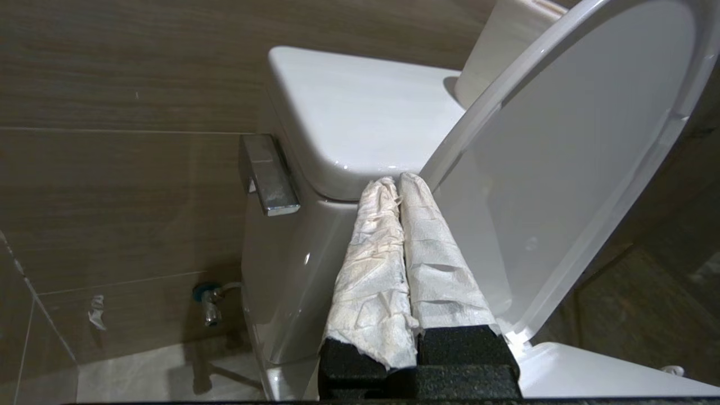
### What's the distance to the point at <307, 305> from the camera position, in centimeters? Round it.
Around 34 cm.

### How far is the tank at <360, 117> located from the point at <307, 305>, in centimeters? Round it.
Estimated: 18 cm.

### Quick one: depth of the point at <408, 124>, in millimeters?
I'd estimate 303 mm.

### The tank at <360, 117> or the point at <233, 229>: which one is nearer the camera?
The closer one is the tank at <360, 117>.

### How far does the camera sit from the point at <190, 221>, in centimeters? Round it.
58 cm from the camera.

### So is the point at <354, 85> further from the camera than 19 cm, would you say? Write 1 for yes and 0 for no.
1

